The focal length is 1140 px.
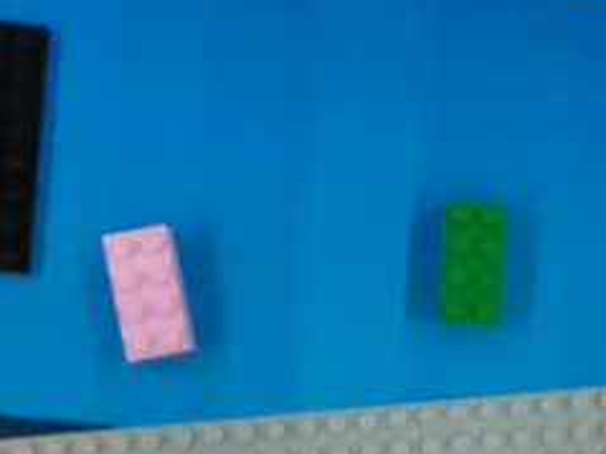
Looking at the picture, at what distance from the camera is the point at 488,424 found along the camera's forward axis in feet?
0.939

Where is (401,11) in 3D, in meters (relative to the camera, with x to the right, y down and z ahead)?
(0.026, -0.055, 0.301)

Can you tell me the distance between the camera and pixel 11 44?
30.3cm

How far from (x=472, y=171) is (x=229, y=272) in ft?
0.222

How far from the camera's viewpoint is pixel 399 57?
29.9 centimetres

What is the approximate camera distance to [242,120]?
0.984ft

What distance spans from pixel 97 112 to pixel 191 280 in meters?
0.049

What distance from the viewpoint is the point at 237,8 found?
0.303 metres

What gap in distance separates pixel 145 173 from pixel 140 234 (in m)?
0.019

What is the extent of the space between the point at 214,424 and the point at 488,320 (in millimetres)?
74

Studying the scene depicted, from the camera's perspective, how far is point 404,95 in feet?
0.978

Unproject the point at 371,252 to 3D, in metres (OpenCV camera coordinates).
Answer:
(0.017, 0.006, 0.294)

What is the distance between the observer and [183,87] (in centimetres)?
30.2

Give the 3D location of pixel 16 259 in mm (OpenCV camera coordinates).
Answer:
(-71, 9, 296)

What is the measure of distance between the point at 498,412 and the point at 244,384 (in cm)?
6.5

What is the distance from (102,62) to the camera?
0.303 metres

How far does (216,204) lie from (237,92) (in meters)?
0.029

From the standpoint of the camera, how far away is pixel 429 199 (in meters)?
0.295
